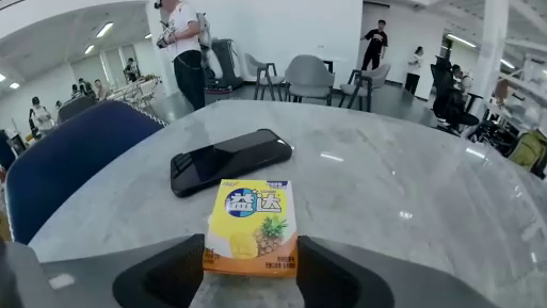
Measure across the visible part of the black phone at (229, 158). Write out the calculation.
Physical span ≈ 15.2 cm
Edge pixels: (170, 180), (282, 139)
Span in pixels = √((282 - 170)² + (180 - 139)²) = 119 px
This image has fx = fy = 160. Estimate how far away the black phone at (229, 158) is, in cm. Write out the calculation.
Depth = focal length × physical span / span in pixels = 160 × 15.2 / 119 = 20.4 cm
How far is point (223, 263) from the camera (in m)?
0.081
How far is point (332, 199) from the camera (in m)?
0.148
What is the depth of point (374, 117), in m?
0.290
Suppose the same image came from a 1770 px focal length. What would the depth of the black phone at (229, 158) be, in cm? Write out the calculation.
Depth = focal length × physical span / span in pixels = 1770 × 15.2 / 119 = 226.1 cm
